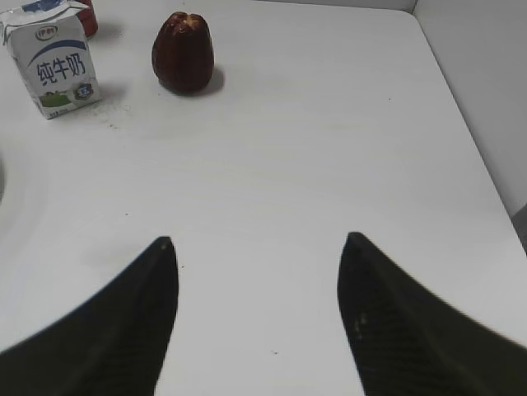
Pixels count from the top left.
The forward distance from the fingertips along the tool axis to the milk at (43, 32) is 12.4 in.
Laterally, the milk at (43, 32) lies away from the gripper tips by 7.9 in left.
